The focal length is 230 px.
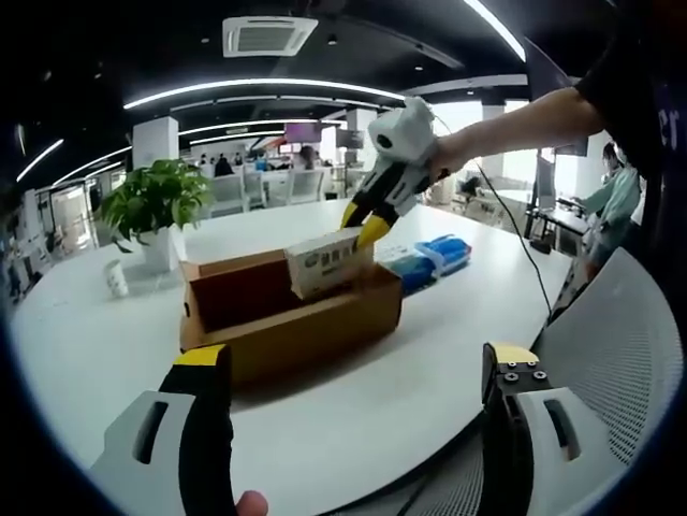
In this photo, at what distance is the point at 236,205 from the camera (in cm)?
230.5

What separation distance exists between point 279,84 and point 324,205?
4.617 m

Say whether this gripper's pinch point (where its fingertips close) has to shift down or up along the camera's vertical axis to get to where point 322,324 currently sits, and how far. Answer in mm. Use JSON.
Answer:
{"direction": "down", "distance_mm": 35}

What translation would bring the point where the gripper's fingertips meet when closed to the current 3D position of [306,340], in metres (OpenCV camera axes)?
(-0.051, 0.055, 0.118)

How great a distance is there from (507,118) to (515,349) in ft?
0.999

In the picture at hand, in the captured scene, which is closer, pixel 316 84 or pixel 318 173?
pixel 318 173

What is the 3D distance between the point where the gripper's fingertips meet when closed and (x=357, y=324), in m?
0.163

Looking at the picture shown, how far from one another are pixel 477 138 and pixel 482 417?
1.170 feet

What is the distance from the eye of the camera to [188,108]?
141.51 inches

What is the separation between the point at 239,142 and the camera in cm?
586.4

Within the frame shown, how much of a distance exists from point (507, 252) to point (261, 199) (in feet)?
10.087

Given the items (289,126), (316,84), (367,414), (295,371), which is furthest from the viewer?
(316,84)

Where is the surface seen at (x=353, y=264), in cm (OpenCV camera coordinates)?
(0.1, 2.1, 29.8)

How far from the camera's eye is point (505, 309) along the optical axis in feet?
1.174

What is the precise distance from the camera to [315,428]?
0.602ft

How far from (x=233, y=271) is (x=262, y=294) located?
63mm

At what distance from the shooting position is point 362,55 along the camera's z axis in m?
3.115

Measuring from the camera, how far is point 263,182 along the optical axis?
2.939m

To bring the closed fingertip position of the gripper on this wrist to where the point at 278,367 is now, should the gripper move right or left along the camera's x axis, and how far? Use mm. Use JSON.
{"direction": "left", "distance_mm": 87}

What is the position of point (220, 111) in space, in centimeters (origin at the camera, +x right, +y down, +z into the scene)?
(-357.2, -368.9, 451.4)

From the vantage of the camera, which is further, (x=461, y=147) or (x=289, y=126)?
(x=289, y=126)

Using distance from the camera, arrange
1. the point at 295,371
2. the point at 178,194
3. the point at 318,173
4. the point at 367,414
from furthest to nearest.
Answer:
the point at 318,173
the point at 178,194
the point at 295,371
the point at 367,414

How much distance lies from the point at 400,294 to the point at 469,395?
17.1cm

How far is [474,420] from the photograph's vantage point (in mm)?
172

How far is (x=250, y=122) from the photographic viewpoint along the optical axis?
5.495 meters

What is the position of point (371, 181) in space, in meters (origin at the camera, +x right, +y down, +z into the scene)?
(0.026, -0.094, 0.306)

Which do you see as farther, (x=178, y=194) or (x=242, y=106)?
(x=242, y=106)
